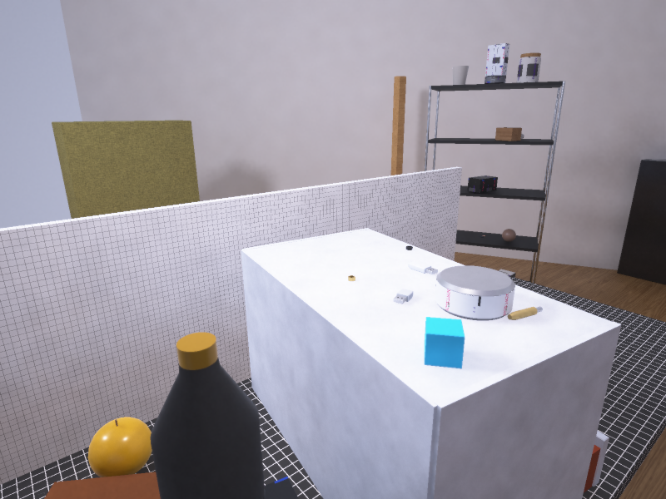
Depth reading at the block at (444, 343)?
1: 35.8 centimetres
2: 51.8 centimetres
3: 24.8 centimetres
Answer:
1
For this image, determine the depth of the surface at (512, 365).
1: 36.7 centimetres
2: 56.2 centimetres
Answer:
1
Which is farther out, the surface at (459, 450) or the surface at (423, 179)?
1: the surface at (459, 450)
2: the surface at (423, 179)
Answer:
2
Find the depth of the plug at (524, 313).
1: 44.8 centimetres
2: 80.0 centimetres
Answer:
1
